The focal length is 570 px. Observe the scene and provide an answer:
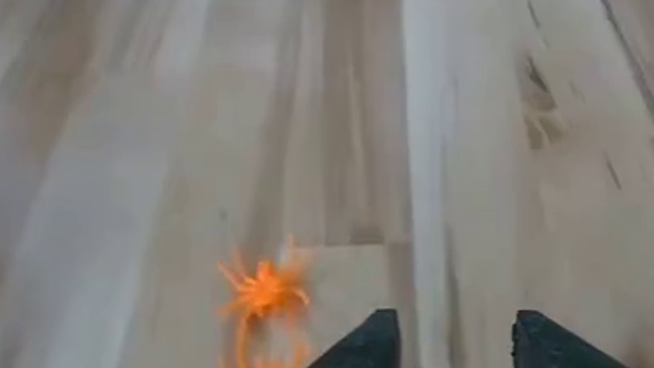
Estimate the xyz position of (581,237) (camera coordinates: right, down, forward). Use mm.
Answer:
(83, 17, 176)

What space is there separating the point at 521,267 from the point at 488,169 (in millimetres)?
41

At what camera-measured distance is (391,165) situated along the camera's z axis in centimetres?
20.5

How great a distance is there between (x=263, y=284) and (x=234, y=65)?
0.11m

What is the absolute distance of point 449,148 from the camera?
20.7 centimetres

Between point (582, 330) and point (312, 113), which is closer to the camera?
point (582, 330)

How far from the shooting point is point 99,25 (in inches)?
10.86

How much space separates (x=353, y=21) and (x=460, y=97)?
0.214 feet

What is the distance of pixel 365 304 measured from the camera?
172mm

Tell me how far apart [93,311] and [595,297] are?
15.5 cm

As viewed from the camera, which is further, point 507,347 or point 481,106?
point 481,106

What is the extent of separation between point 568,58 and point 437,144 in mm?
73

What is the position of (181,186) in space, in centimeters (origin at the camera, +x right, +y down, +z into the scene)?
(-5.0, 0.2, 21.1)

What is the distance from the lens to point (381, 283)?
0.577 ft

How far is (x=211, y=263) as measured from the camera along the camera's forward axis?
0.621 ft

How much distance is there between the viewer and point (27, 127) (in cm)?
24.0

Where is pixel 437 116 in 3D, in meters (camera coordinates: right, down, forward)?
(0.043, -0.026, 0.217)

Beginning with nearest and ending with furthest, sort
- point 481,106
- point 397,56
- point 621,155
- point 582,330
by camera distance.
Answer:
point 582,330 < point 621,155 < point 481,106 < point 397,56

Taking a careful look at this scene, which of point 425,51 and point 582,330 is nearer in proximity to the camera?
point 582,330

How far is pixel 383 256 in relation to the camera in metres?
0.18

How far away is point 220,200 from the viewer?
0.20 m

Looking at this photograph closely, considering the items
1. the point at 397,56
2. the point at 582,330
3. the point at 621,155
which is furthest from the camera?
the point at 397,56

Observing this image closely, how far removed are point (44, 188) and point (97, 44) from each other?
7.9 centimetres
